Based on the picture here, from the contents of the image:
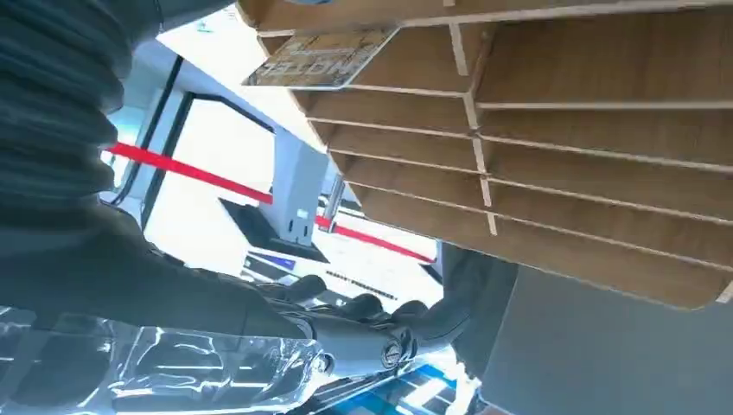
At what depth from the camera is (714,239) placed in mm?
149

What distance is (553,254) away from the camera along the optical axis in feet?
0.668

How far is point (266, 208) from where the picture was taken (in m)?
1.508

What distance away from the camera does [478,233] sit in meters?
0.226

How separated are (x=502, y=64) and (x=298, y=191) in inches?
55.04

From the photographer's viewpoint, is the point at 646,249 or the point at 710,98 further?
the point at 646,249

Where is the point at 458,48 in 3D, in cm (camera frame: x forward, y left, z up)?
(13.1, -3.2, 5.7)

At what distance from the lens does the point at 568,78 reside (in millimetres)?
130

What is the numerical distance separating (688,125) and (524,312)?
0.195m

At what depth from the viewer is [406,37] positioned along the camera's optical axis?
0.535 feet

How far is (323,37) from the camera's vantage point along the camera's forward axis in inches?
5.93

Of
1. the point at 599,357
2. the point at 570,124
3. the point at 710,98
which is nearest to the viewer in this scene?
the point at 710,98

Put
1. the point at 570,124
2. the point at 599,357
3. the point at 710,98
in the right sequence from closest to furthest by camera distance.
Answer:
the point at 710,98 → the point at 570,124 → the point at 599,357

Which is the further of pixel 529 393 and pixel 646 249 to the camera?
pixel 529 393

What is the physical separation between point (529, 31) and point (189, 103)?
136.45 inches

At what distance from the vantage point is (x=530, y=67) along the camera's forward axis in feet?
0.453

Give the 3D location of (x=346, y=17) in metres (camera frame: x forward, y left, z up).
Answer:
(0.146, 0.008, 0.075)

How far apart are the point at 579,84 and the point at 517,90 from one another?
0.80 inches

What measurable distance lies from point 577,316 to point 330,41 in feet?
0.847

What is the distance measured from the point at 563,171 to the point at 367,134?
106mm

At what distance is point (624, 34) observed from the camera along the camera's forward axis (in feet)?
0.409

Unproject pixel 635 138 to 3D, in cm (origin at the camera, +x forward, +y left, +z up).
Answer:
(13.2, -9.6, 2.5)

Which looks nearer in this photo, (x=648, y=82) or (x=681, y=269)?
(x=648, y=82)
